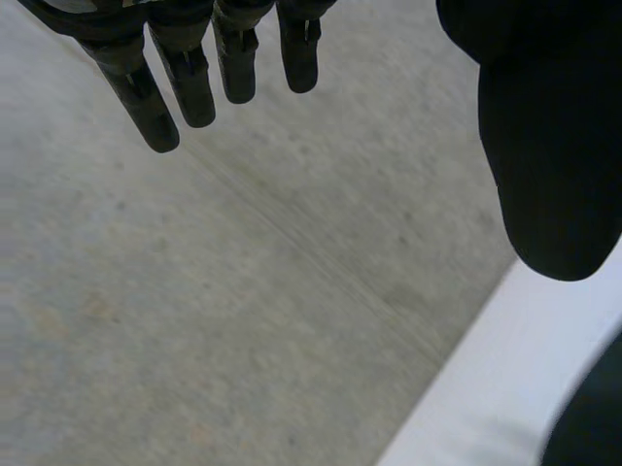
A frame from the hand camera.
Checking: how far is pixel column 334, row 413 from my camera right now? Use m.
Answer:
About 0.495 meters from the camera.
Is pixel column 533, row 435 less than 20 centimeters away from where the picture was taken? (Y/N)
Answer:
N.
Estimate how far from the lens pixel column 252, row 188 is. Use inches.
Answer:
About 22.2 inches from the camera.
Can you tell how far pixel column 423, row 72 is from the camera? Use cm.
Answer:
Pixel column 423, row 72 sits about 64.7 centimeters away.
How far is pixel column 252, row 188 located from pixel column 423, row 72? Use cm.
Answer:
~35.8 centimeters
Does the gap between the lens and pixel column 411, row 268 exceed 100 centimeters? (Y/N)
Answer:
N.
